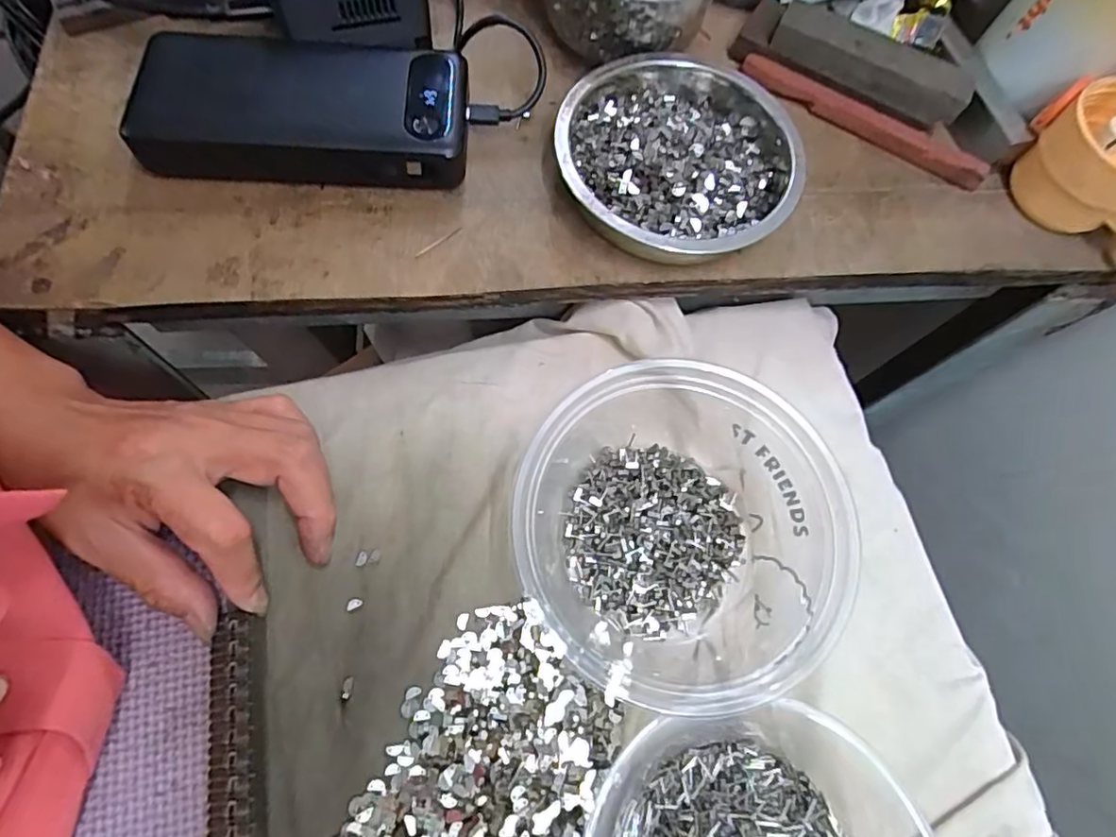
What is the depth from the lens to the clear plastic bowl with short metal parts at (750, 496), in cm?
26.1
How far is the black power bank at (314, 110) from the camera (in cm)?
30.0
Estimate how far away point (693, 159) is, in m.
0.29
